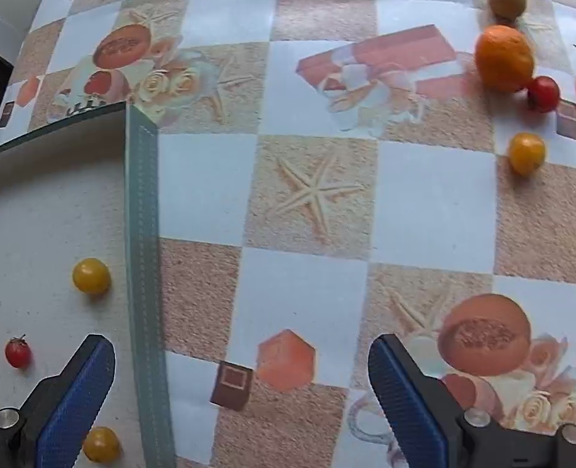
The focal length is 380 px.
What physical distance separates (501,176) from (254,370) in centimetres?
16.7

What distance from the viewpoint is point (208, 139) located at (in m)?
0.21

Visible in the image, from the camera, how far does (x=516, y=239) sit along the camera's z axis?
173mm

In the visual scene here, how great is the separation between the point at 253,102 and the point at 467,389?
196 mm

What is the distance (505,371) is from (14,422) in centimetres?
20.4

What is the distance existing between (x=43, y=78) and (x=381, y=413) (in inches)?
13.77

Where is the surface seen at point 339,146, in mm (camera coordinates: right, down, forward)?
(28, -47, 198)

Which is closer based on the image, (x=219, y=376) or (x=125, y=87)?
(x=219, y=376)

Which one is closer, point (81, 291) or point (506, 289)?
point (506, 289)

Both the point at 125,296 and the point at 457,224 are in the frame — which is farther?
the point at 125,296

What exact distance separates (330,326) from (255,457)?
0.08 meters

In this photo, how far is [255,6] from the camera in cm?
22.2

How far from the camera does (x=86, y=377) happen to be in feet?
0.27

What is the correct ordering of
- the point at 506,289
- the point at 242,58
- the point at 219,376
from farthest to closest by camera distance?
the point at 242,58, the point at 219,376, the point at 506,289

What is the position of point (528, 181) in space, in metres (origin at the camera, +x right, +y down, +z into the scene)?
(0.132, -0.028, 0.175)

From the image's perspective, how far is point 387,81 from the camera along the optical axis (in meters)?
0.20

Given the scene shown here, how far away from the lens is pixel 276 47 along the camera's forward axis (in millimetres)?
214

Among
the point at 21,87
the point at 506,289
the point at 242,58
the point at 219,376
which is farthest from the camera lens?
the point at 21,87

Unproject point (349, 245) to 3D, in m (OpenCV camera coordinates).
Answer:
(0.031, 0.006, 0.189)

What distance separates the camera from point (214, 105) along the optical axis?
21.6 cm

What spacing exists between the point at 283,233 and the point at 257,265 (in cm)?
2.2

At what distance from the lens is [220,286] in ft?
0.66

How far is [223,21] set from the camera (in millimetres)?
225
